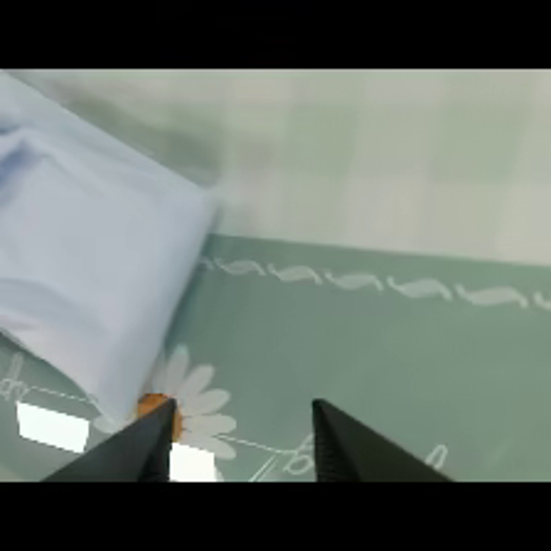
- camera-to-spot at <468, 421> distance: 0.305 m
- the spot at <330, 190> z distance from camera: 0.315 m
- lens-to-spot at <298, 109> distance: 0.315 m
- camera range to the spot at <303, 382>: 0.346 m
